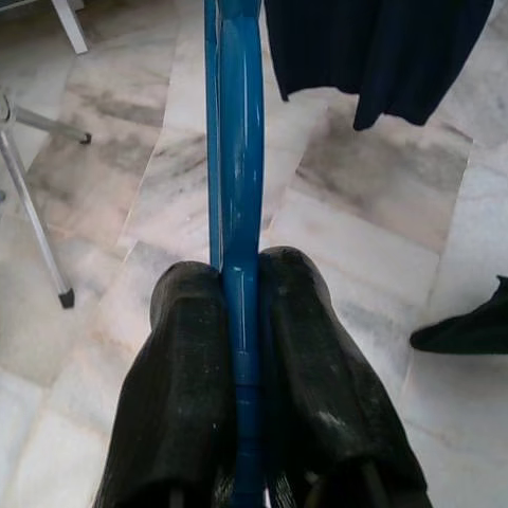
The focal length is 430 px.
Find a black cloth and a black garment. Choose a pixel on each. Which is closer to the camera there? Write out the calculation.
Black cloth: pixel (504, 327), depth ≈ 48.3 cm
Black garment: pixel (398, 53), depth ≈ 61.1 cm
Depths: 48.3 < 61.1
Answer: black cloth
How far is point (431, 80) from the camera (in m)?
0.64
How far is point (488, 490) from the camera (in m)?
0.58
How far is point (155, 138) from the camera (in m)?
1.00
